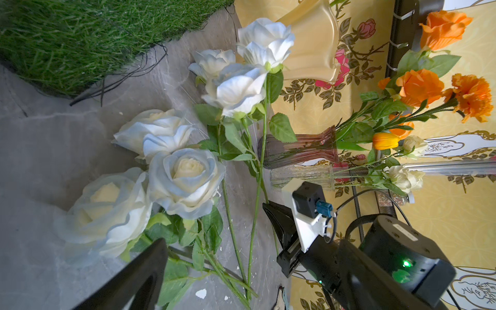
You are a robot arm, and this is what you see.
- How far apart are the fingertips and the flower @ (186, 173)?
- 10.0 cm.
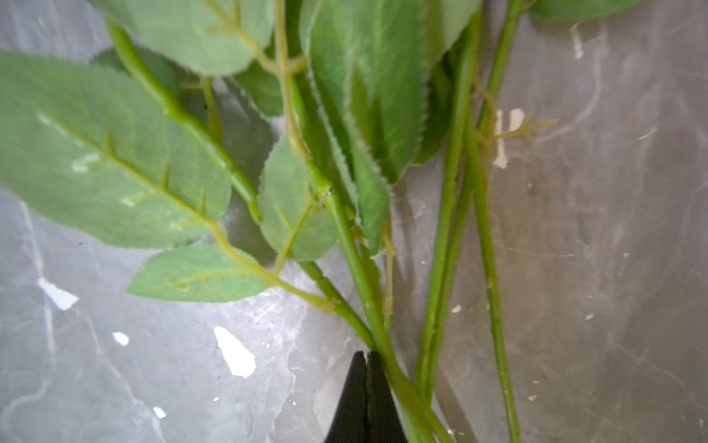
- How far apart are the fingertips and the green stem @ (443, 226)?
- 6.3 cm.
